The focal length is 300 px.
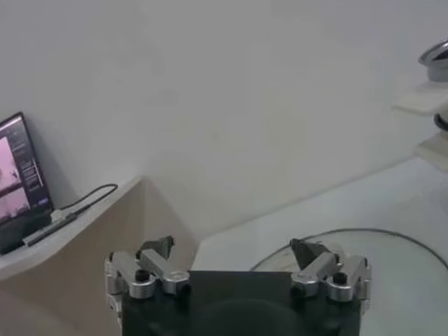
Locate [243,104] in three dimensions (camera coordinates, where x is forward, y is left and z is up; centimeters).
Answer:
(62.9, -4.0, 13.2)

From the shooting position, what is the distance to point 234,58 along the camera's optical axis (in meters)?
0.608

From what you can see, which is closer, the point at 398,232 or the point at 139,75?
the point at 398,232

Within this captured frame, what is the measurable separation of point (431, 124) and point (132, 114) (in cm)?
61.8

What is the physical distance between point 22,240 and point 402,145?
2.331 ft

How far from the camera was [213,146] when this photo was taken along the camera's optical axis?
0.661 meters

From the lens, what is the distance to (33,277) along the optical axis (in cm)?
80.7

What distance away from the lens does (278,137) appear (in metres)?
0.636

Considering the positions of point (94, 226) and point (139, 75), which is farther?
point (94, 226)

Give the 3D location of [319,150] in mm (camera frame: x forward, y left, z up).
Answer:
(630, -200, 37)

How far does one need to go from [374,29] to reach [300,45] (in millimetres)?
135

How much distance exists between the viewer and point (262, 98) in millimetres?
620

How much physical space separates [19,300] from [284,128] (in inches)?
33.85

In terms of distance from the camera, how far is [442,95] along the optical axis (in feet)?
0.868

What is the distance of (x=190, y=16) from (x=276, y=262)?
495 millimetres

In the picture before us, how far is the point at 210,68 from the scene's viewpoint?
0.620 m

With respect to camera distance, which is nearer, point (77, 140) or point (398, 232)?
point (398, 232)

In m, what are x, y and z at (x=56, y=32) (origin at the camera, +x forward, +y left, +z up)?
(0.646, 0.364, 0.295)

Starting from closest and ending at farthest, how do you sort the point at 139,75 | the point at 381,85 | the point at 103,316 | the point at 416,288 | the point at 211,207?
the point at 416,288 → the point at 381,85 → the point at 139,75 → the point at 211,207 → the point at 103,316

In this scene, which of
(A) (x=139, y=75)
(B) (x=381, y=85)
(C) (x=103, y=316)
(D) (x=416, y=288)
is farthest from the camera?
(C) (x=103, y=316)

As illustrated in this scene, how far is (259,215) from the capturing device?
0.683m

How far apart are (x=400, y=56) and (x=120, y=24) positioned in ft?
1.828

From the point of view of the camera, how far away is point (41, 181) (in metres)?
0.692
